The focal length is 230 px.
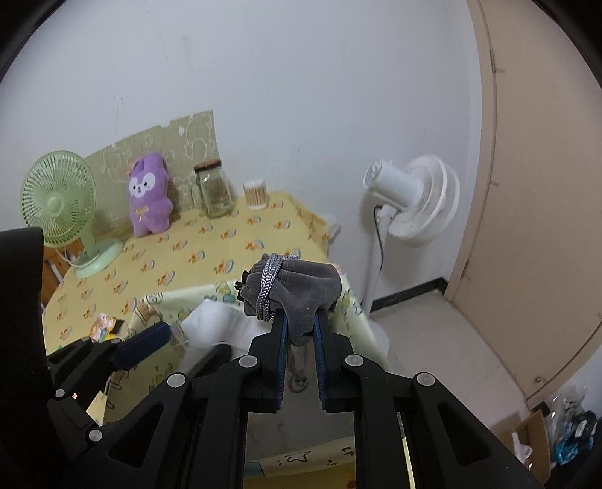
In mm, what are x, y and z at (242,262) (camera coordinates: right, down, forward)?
(-97, 8, 393)

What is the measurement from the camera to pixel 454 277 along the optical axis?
3.541 feet

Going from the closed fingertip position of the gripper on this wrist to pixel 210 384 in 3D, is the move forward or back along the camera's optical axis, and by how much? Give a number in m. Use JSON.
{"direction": "back", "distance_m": 0.060}

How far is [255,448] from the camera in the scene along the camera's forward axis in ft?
0.492

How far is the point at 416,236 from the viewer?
572mm

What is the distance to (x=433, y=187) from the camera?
0.526 meters

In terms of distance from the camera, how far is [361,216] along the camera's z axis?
81.0 cm

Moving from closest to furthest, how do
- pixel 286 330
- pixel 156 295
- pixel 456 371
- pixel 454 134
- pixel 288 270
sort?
pixel 286 330
pixel 288 270
pixel 156 295
pixel 454 134
pixel 456 371

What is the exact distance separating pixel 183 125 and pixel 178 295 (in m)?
0.548

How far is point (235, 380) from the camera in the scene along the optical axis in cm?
6.7

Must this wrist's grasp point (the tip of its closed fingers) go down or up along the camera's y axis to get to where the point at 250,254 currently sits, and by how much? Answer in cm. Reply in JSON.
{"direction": "up", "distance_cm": 4.3}

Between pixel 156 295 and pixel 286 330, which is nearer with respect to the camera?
pixel 286 330

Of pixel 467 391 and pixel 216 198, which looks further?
pixel 467 391

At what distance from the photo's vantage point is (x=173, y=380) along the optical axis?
6.3 centimetres

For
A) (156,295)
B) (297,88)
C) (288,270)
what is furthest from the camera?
(297,88)

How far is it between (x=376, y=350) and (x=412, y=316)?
3.839ft

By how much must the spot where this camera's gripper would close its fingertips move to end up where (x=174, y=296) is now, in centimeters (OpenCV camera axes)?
(-11.6, -0.1, 6.0)

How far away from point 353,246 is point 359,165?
31.4 cm

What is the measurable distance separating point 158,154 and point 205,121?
158 millimetres

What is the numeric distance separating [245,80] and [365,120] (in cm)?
38.3

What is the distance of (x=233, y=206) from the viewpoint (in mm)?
616

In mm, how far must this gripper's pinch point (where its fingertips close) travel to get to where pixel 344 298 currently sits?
60

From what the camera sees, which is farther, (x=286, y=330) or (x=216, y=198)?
(x=216, y=198)

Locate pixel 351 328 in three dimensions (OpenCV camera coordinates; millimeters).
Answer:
(38, 52, 163)

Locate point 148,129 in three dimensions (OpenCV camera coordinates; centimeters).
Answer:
(-42.3, -36.0, 47.5)

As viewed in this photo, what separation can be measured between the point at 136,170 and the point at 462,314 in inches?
62.56

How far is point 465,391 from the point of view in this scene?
714mm
